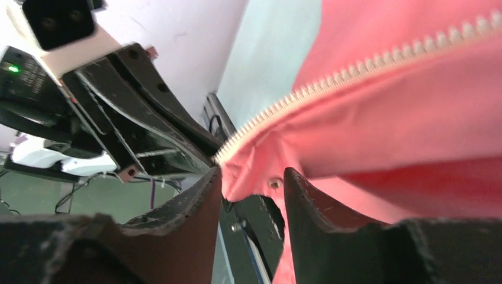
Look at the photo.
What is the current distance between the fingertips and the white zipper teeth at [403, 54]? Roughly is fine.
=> 95 mm
